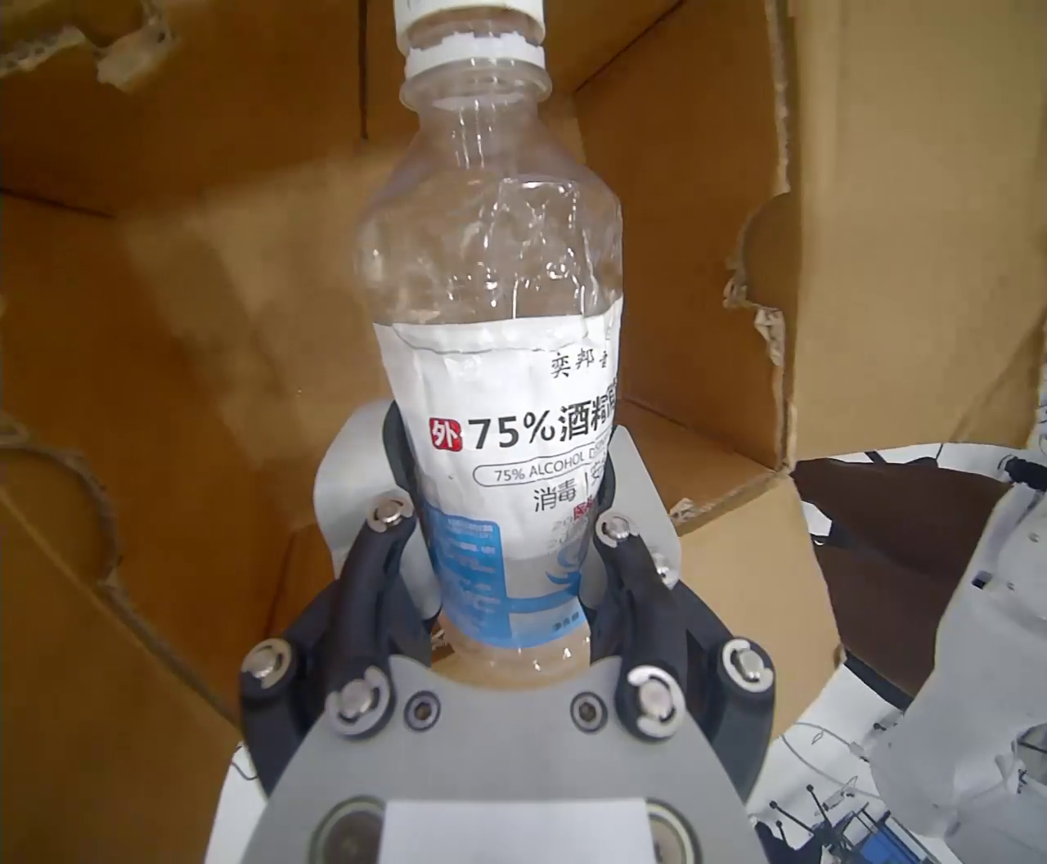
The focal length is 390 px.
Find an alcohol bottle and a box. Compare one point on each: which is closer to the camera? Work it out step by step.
Alcohol bottle: pixel (491, 326), depth ≈ 7.6 cm
Box: pixel (162, 343), depth ≈ 21.1 cm
Depths: 7.6 < 21.1
Answer: alcohol bottle
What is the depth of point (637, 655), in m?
0.066
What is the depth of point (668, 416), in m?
0.293
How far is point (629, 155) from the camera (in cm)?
23.0
